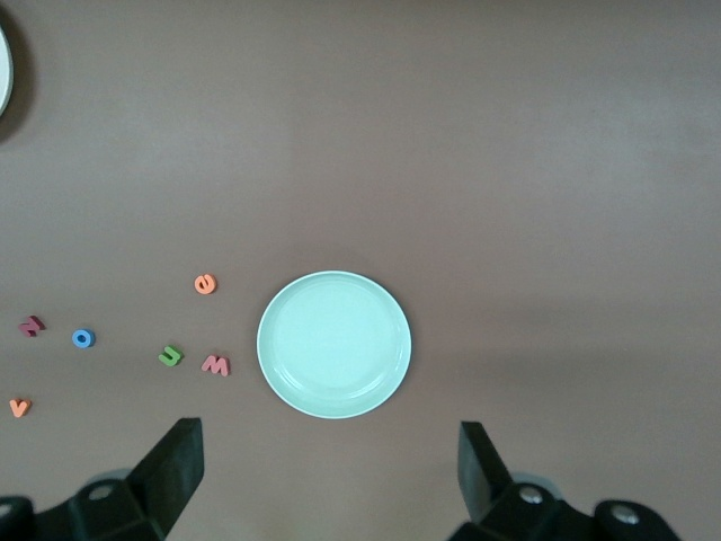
Are my finger tips less than 30 centimetres off from the blue plate located at <334, 331>?
Answer:
No
